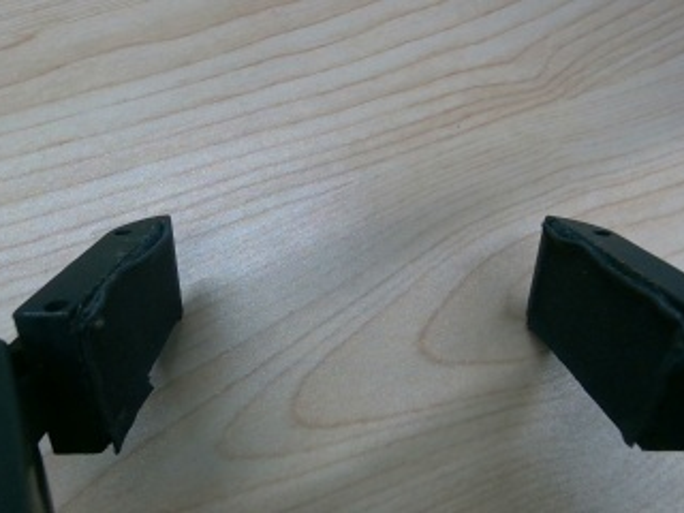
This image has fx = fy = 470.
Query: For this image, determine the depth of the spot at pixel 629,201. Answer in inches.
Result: Looks like 5.0in.
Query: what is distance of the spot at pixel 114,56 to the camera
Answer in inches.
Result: Its depth is about 5.4in.
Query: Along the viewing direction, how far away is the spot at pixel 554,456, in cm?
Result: The camera is 10.5cm from the spot at pixel 554,456.
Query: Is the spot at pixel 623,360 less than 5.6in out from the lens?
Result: Yes.
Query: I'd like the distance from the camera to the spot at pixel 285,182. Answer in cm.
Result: The depth is 12.2cm.
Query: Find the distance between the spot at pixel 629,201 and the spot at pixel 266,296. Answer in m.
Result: Just about 0.099m.
